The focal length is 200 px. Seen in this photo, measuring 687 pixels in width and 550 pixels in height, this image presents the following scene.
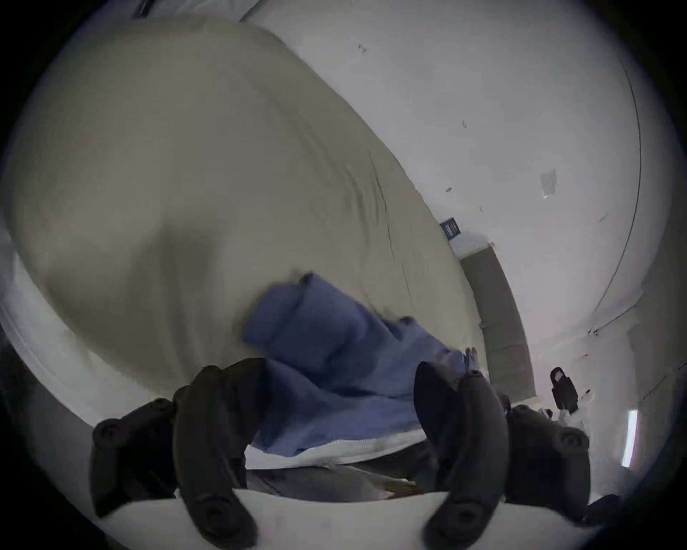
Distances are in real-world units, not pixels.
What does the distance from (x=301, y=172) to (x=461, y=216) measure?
1.41m

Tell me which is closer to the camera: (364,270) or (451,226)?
(364,270)

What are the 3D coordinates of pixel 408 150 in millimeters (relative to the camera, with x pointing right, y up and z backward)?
(366, 707, -971)

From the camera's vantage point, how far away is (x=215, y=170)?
0.13 meters

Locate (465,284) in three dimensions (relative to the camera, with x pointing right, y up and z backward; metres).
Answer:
(0.773, -0.053, -1.148)

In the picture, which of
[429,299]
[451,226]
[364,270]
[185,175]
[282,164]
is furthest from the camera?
[451,226]

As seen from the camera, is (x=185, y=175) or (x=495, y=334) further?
(x=495, y=334)

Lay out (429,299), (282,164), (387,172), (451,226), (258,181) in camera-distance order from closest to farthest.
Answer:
(258,181)
(282,164)
(429,299)
(387,172)
(451,226)

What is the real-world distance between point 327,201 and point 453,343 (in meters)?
0.51

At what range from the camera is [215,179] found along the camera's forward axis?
125 millimetres

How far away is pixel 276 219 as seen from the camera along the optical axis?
0.17 metres

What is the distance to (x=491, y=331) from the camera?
0.98m

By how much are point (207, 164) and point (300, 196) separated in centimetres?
10.0

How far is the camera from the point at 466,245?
1.45 m

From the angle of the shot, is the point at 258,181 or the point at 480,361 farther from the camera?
the point at 480,361

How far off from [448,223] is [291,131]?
1.39 metres

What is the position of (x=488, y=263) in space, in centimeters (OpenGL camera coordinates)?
(106.6, 8.9, -125.3)

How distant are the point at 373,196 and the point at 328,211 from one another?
0.17 meters

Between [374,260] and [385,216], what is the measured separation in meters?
0.15

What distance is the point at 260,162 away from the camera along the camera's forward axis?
6.58 inches

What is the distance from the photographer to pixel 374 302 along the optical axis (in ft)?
0.79

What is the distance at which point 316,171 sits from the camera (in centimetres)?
24.1

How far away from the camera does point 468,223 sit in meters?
1.29
